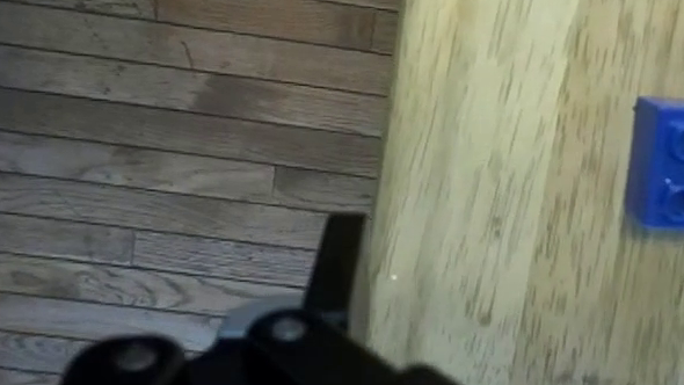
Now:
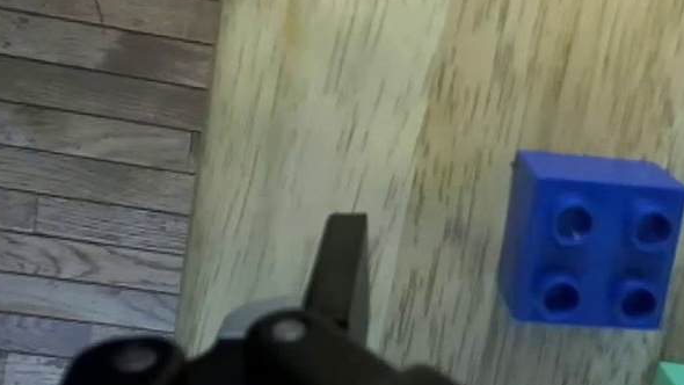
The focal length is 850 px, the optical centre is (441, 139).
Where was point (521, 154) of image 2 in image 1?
[641, 99]
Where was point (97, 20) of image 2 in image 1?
[188, 64]
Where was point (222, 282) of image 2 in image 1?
[408, 209]
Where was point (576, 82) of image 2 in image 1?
[683, 40]
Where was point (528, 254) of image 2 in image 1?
[654, 170]
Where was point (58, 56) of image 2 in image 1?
[152, 99]
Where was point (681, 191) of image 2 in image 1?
out of view
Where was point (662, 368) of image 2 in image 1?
out of view
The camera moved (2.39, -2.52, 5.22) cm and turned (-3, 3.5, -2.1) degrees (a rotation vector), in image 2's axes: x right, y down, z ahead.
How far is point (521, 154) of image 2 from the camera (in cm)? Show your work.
In image 1: (641, 99)
Lens distortion: small
With the camera's turn undone = (641, 99) rotated by (3, -3.5, 2.1) degrees = (590, 61)
Parallax in y = 61 - 154 = -93 px
Pixels from centre = 61 - 139 = -78 px
Depth = (focal length × move down - pixels from centre × move ahead) / parallax = (850 × (-2.52) - (-78) × 5.22) / (-93) = (-2142 - (-407.16)) / (-93) = -1734.84 / (-93) = 18.7 cm
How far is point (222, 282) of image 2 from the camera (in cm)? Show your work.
In image 1: (408, 209)
Lens distortion: small
With the camera's turn undone = (408, 209) rotated by (3, -3.5, 2.1) degrees = (354, 162)
Parallax in x = 354 - 222 = 132 px
Pixels from centre = 354 - 441 = -87 px
Depth = (focal length × move right - pixels from centre × move ahead) / parallax = (850 × 2.39 - (-87) × 5.22) / 132 = (2031.5 - (-454.14)) / 132 = 2485.64 / 132 = 18.8 cm
